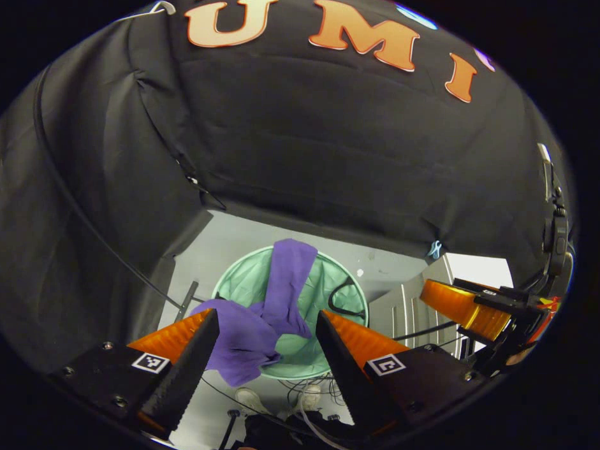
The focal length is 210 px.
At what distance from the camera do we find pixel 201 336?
9.3 cm

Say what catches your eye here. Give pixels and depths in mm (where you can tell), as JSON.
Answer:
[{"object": "light floor", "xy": [233, 242], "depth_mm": 793}, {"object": "purple clothes", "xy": [272, 315]}, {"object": "pale green laundry hamper", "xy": [355, 303]}]

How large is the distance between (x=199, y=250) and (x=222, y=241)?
107mm

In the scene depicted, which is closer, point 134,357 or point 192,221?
point 134,357

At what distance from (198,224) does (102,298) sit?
54.0 centimetres

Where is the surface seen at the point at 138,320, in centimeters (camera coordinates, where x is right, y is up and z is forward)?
(-55.5, -38.8, 47.1)

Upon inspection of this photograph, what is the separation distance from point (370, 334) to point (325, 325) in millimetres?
35

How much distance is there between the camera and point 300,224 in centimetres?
84.3

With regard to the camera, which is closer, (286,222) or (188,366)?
(188,366)

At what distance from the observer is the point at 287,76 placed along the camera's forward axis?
358 mm

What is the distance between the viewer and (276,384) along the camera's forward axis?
0.436 m

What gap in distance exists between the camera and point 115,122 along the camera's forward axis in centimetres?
28.9

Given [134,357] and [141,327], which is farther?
[141,327]

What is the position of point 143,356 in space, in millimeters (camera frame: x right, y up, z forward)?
(-66, -67, 50)

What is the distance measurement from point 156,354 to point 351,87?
560 mm

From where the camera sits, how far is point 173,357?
63 millimetres

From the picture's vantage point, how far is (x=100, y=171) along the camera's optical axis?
303 millimetres

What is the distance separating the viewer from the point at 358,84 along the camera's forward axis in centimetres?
34.7
